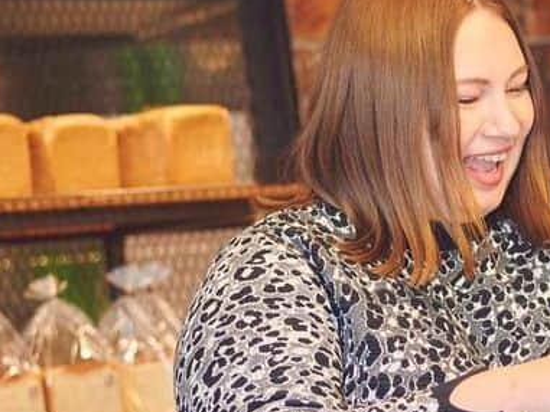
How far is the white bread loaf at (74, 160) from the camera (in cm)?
316.6
